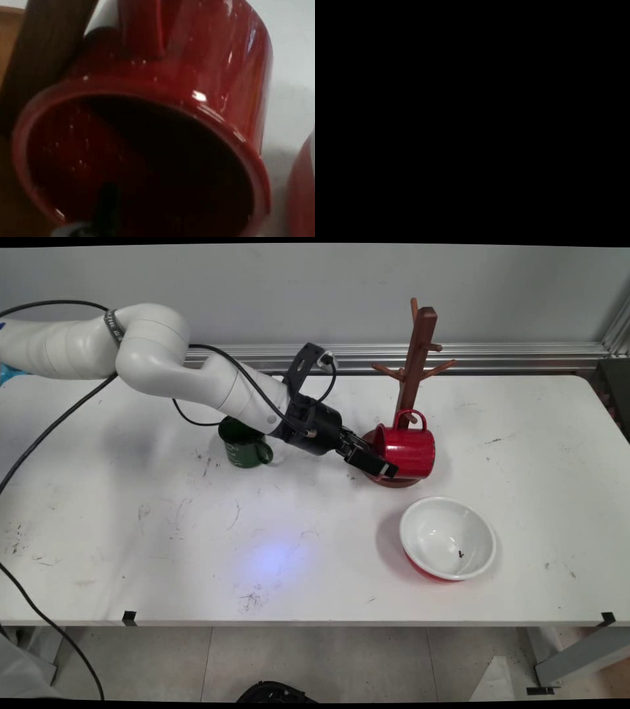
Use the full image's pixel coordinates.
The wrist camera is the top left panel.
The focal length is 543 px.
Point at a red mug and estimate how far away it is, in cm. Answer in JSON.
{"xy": [218, 63], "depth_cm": 20.0}
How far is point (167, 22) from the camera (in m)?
0.204
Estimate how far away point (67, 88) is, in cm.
19.0
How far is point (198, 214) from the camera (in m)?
0.238
